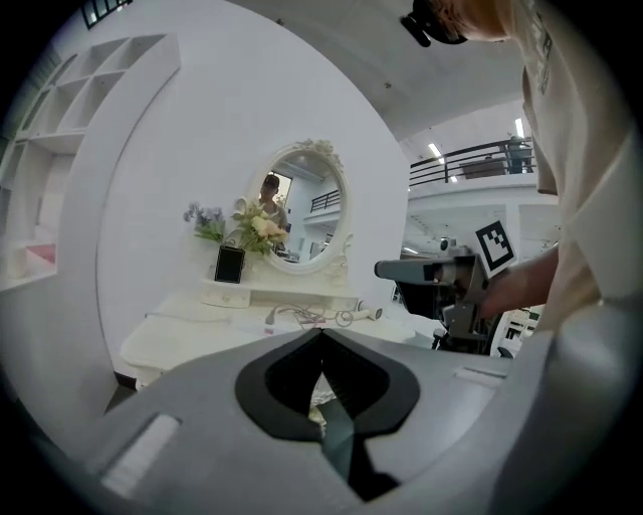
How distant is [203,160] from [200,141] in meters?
0.10

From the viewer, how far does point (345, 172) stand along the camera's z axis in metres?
0.83

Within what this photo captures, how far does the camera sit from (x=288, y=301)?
0.68 m

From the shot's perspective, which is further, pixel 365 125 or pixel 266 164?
pixel 365 125

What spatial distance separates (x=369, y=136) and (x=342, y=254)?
0.93 m

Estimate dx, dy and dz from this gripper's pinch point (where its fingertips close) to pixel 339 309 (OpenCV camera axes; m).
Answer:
(0.082, 0.233, 0.650)

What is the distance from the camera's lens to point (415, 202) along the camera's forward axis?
3.36 meters

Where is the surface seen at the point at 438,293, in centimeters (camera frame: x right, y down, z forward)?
(16.6, 5.5, 18.1)

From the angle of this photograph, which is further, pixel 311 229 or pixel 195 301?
pixel 311 229

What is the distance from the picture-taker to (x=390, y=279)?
196mm

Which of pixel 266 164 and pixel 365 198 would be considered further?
pixel 365 198

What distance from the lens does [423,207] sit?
10.574ft

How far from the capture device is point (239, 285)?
1.690ft

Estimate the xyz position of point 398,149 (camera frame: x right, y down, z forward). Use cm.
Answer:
(72.0, -99.0, 116.9)

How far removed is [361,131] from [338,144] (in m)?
0.30

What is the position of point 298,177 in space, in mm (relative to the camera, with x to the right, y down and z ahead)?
(-121, -409, 750)

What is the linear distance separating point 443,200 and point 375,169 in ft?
10.18

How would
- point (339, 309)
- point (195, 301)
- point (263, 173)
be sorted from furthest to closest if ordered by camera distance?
point (339, 309), point (263, 173), point (195, 301)

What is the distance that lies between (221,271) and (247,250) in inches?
6.56

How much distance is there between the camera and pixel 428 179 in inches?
126.71

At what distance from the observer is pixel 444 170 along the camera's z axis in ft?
8.92

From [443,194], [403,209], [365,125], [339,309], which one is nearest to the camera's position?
[339,309]

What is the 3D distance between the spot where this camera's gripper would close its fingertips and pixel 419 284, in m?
0.13

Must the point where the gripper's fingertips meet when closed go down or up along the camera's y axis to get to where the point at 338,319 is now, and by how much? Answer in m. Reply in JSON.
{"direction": "down", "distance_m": 0.236}

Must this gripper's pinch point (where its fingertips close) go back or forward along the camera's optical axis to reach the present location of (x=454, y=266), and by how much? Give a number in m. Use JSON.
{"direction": "forward", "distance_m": 0.041}

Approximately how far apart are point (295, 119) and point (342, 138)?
1.025ft

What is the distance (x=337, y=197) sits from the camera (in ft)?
2.91
